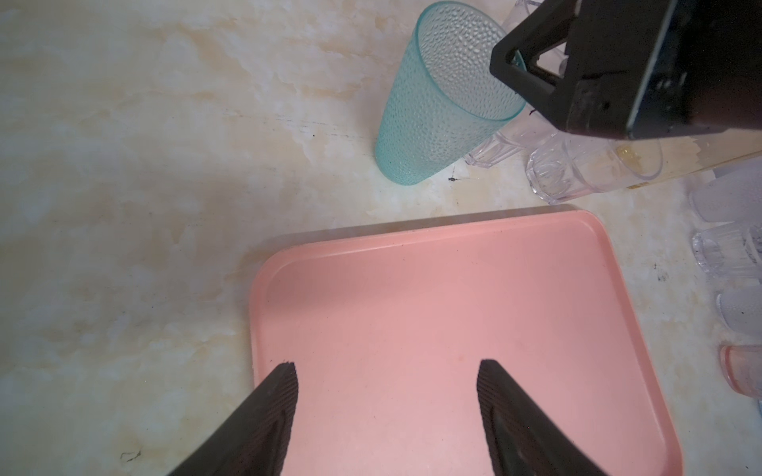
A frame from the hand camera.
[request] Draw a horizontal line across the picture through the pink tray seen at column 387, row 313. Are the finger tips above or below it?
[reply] Below.
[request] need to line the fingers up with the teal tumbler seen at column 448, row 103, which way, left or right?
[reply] Right.
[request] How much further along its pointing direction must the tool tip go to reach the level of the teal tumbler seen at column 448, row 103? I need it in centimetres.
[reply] Approx. 9.6 cm.
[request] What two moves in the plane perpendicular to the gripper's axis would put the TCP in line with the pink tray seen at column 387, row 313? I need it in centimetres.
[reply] 0.4 cm right; 6.7 cm down.
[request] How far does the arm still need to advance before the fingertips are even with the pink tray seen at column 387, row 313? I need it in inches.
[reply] Approx. 4.0 in.
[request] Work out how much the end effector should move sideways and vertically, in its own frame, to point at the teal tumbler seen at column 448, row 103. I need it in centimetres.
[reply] 3.6 cm right; 7.9 cm up.
